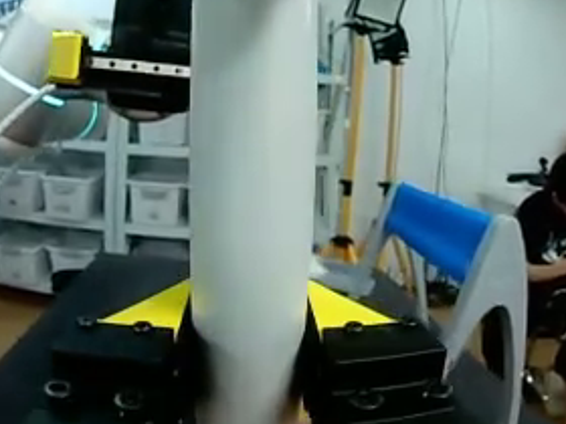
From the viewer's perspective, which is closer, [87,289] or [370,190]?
[87,289]

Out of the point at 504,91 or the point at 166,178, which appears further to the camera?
the point at 504,91

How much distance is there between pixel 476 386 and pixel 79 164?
2.284 meters

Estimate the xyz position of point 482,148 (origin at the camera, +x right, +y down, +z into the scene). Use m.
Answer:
(1.452, -0.406, 2.843)

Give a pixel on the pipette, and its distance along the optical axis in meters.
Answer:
[247, 166], 0.077 meters

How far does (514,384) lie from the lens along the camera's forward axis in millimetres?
365

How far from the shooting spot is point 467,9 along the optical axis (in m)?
2.654

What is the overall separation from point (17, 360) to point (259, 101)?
587 millimetres

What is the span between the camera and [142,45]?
10.48 inches

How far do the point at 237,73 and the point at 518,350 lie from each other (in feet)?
1.333

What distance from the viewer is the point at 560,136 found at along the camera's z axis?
2.934 meters

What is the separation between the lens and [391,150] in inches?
91.17

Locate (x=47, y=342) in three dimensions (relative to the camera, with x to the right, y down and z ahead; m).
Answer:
(-0.340, 0.210, 0.548)

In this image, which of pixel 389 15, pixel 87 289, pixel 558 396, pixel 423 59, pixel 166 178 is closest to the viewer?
pixel 87 289

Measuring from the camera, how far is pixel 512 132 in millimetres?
2861

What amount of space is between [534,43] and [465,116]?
3.083 ft

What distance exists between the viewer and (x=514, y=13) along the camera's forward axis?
106.64 inches

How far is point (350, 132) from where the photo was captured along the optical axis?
205.4 cm
